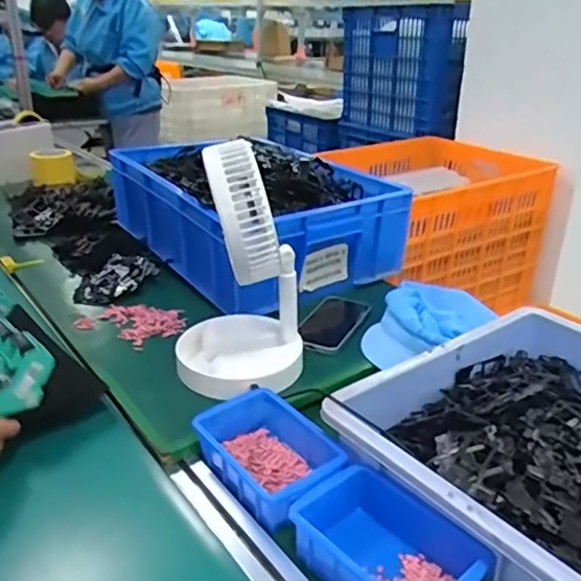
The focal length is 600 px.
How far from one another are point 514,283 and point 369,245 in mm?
754

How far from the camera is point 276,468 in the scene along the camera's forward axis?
604 mm

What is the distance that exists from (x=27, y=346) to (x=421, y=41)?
1.365 metres

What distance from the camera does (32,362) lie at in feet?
2.029

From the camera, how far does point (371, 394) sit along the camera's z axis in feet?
2.061

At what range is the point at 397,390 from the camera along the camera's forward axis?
0.651 metres

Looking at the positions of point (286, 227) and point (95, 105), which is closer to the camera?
point (286, 227)

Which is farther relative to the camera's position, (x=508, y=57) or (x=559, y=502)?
(x=508, y=57)

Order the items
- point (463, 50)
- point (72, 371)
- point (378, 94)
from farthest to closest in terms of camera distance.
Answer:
point (378, 94), point (463, 50), point (72, 371)

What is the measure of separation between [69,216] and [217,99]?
1516 millimetres

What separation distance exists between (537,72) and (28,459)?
151.9 centimetres

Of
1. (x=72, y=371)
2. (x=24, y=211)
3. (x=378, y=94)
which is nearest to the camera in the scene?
(x=72, y=371)

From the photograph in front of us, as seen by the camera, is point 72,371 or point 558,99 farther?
point 558,99

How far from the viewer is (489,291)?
1498mm

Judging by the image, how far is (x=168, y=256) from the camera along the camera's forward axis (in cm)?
100.9

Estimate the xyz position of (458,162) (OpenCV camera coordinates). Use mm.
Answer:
(465, -355, 1656)

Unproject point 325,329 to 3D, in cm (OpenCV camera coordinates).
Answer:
(5.7, 6.3, 96.5)

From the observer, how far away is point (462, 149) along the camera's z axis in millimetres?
1638

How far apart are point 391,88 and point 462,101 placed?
0.242 meters

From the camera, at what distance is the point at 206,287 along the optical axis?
0.915m

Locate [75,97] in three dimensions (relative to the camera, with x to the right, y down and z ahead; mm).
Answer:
(-736, -660, 2044)

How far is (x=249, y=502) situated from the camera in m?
0.553

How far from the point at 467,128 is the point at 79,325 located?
1.213m
